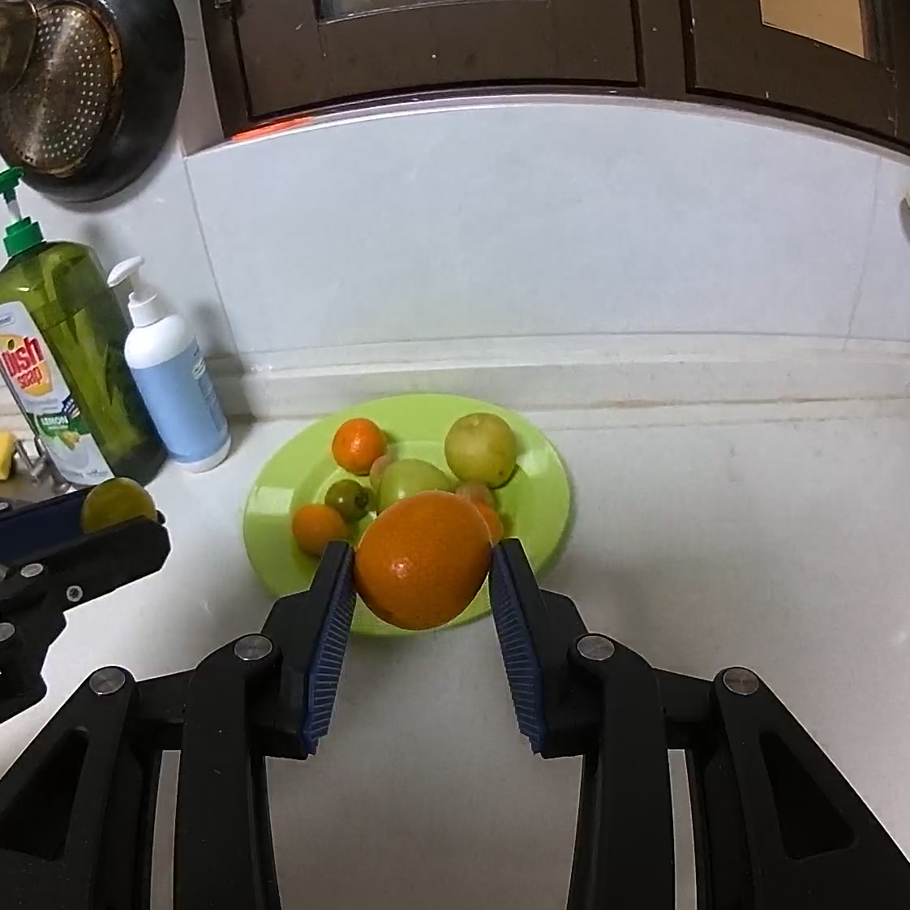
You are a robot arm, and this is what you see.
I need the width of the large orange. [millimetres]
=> 31 millimeters
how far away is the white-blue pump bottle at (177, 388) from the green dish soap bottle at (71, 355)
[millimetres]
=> 91 millimeters
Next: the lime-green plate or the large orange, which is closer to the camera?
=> The large orange
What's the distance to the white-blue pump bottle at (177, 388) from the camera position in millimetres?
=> 353 millimeters
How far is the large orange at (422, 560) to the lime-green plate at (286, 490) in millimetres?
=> 263 millimeters
